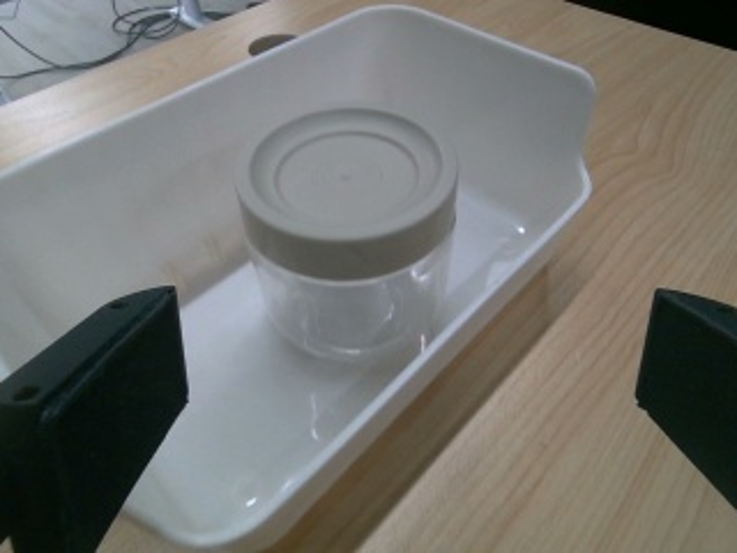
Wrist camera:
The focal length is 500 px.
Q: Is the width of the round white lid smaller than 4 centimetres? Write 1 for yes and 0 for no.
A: 0
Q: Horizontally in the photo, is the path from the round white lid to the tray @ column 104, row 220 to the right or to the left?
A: left
